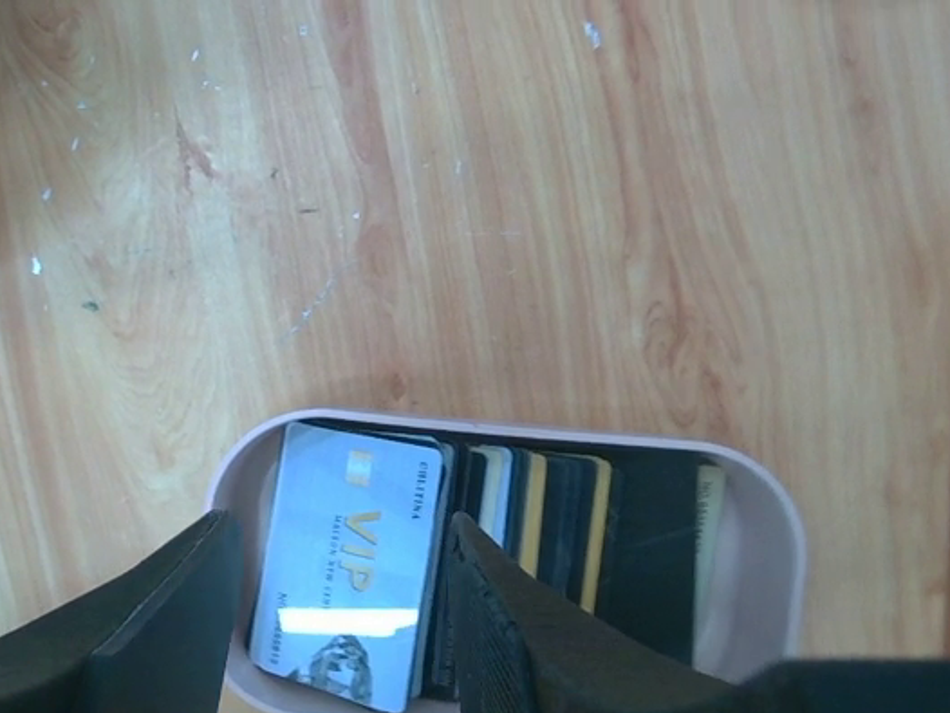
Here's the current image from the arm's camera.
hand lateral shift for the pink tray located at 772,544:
13.8 cm right
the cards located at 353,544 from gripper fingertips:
10.4 cm
